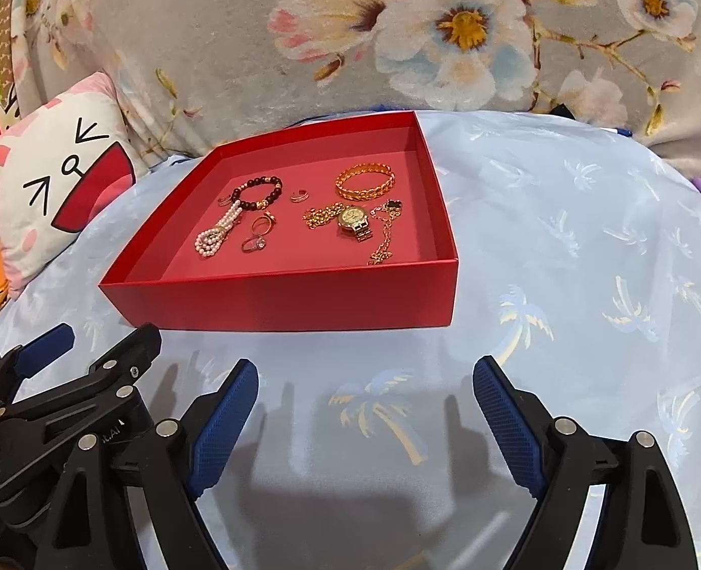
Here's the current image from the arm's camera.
The grey floral blanket at (414, 26) lies at roughly 29.8 centimetres from the camera.
A straight line from the red tray at (282, 300) to the bedspread at (591, 270) would be 20.7 centimetres long.
Comparing the bedspread at (591, 270) and pixel (490, 27), the smaller distance from the camera belongs to the bedspread at (591, 270).
Of the red tray at (282, 300) and the gold watch at (355, 221), the one nearer the lens is the red tray.
Between the grey floral blanket at (414, 26) and pixel (223, 334), the distance is 41.4 centimetres.
